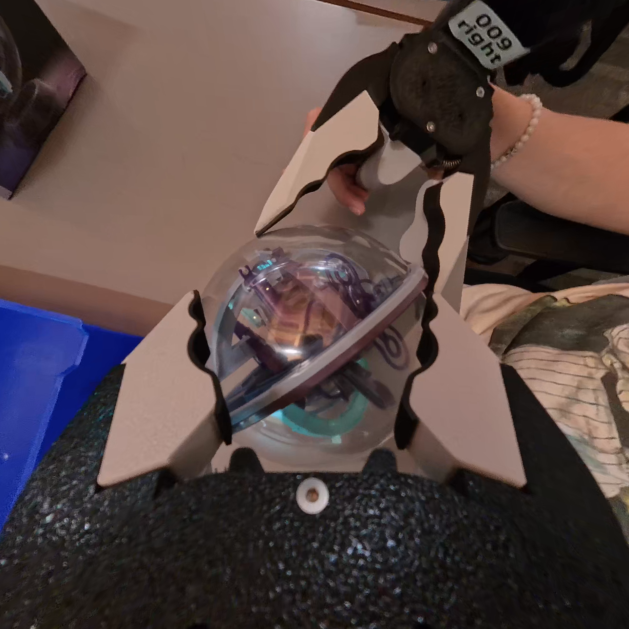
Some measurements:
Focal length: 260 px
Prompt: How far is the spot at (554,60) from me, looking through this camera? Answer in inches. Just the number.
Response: 25.8

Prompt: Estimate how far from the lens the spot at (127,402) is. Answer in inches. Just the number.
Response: 2.8

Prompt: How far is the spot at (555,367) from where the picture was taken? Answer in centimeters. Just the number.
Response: 25.5

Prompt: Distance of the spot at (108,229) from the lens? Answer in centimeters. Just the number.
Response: 27.7

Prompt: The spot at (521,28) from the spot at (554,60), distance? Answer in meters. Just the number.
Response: 0.876

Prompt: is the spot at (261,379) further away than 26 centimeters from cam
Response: no

